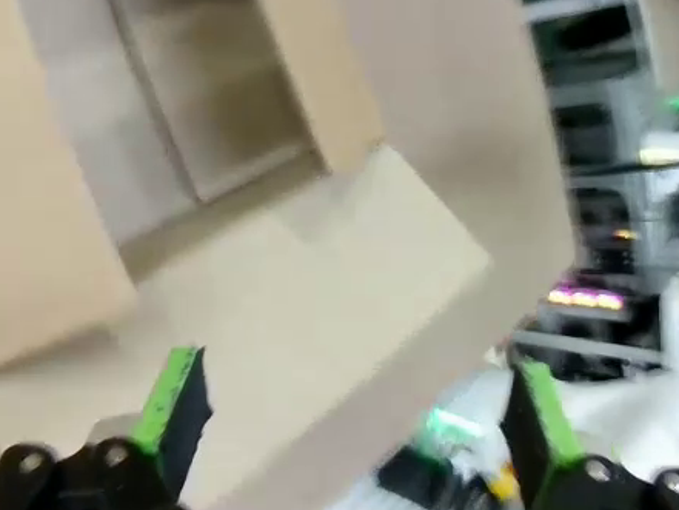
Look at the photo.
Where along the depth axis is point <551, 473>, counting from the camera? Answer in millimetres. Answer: Point <551, 473> sits about 98 millimetres away.
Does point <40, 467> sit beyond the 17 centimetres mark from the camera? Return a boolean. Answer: False
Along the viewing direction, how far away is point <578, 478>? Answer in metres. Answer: It's about 0.09 metres away.
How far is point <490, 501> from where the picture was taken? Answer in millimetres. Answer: Its depth is about 722 millimetres.
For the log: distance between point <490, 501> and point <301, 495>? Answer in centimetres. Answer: It's about 37 centimetres.
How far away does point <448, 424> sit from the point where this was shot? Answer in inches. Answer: Close to 26 inches.
